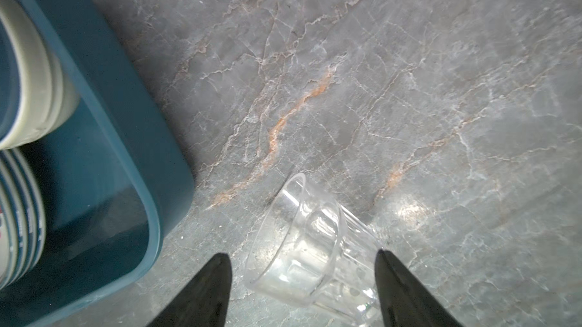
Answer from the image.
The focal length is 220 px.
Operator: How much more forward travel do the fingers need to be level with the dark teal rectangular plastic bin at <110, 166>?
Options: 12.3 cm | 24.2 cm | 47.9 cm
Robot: 12.3 cm
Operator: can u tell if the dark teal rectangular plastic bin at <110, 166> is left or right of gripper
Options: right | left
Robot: left
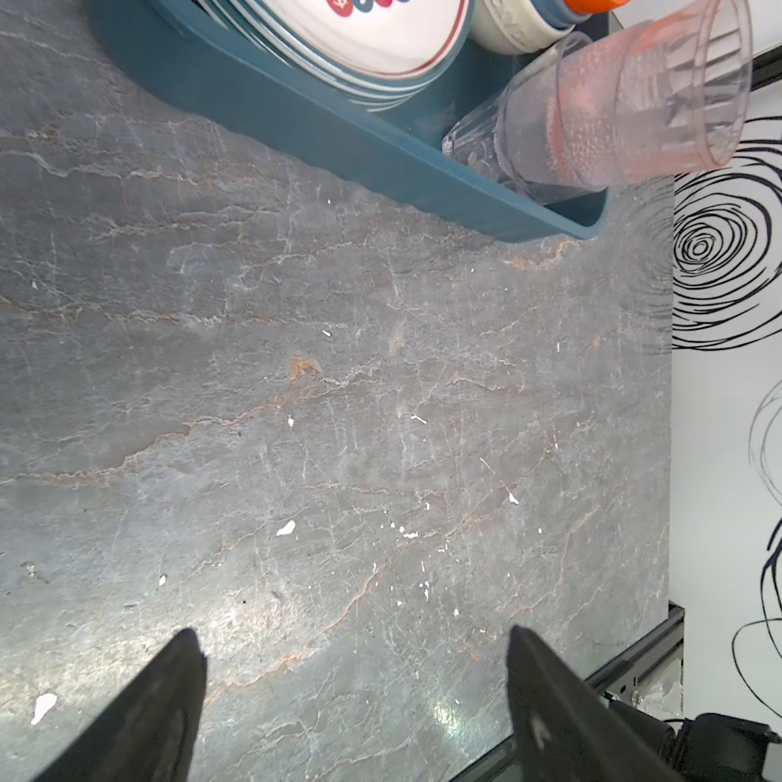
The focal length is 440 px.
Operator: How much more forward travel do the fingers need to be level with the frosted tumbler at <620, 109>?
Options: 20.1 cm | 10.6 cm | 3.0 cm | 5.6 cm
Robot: 20.1 cm
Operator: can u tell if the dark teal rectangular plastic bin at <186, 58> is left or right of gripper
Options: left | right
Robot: left
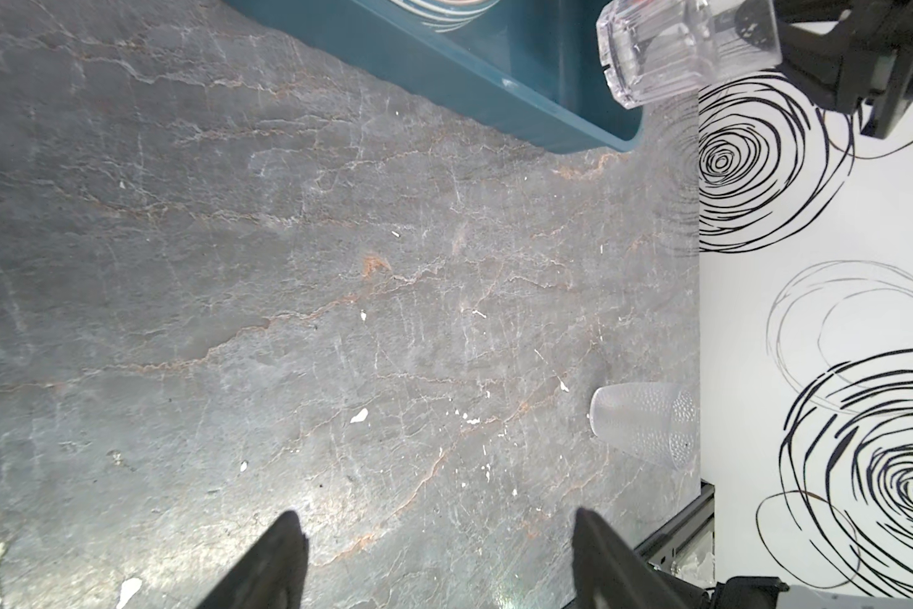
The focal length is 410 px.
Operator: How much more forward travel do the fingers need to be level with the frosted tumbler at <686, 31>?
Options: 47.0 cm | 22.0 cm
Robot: 22.0 cm
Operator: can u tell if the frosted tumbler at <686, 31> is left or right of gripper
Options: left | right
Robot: right
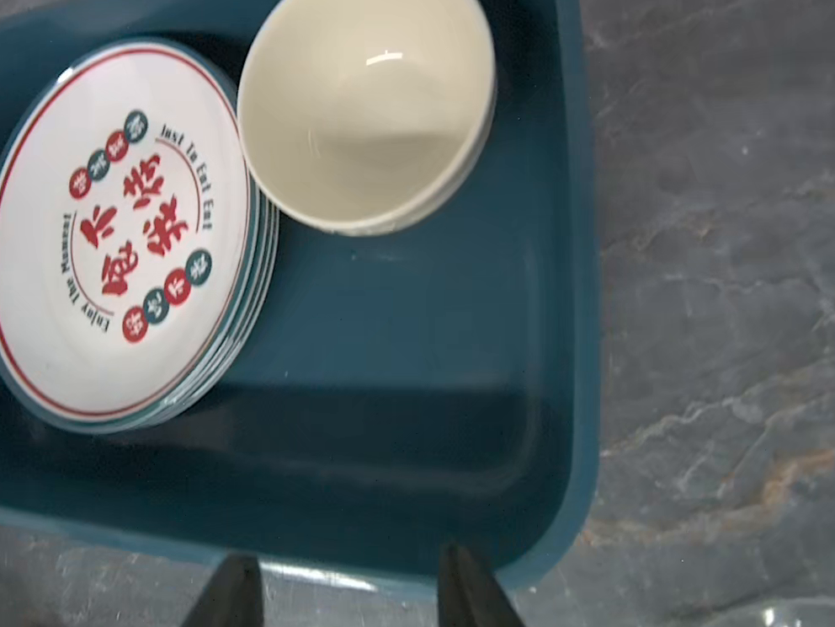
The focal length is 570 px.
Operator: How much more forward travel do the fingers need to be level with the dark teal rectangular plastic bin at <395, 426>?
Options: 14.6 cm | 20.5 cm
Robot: 14.6 cm
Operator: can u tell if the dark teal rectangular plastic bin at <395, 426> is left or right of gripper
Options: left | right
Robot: right
